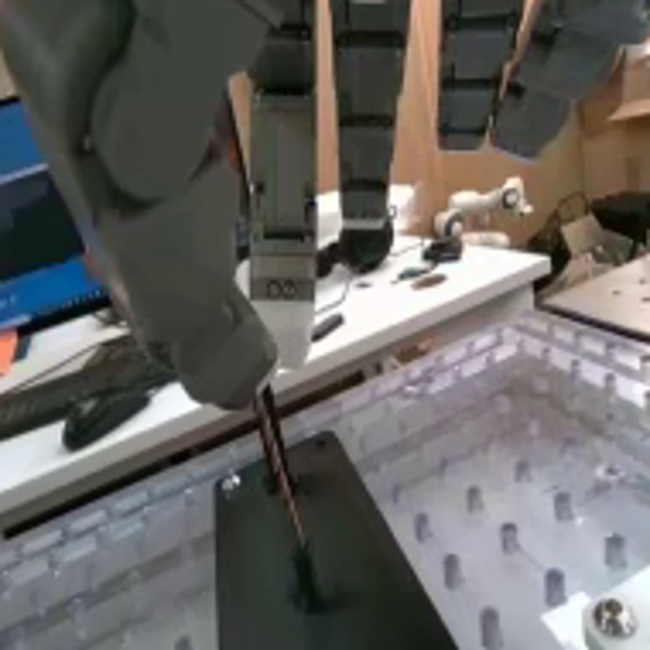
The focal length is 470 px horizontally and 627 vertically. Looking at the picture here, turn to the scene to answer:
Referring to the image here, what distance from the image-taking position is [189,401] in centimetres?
60.9

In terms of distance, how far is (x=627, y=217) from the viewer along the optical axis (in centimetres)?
207.5

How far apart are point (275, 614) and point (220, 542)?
54 millimetres

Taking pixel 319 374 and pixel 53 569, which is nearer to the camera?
pixel 53 569

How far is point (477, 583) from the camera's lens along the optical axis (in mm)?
161

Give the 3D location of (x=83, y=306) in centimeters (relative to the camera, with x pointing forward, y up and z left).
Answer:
(89.7, 2.7, 45.4)

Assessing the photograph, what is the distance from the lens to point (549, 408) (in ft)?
0.772

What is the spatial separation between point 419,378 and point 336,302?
49.4 cm

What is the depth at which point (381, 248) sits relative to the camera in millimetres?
913

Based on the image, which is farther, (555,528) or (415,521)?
(415,521)

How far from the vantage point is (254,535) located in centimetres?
20.5

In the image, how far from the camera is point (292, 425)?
306 millimetres

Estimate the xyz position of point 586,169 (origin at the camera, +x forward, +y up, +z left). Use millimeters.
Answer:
(2954, 763, -1701)

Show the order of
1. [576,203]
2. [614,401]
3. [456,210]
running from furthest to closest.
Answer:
[576,203]
[456,210]
[614,401]

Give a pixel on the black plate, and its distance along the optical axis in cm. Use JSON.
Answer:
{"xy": [357, 586], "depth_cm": 16.3}

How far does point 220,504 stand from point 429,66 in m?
2.644

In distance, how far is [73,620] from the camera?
0.685 feet

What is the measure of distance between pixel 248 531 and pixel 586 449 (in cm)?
15.1
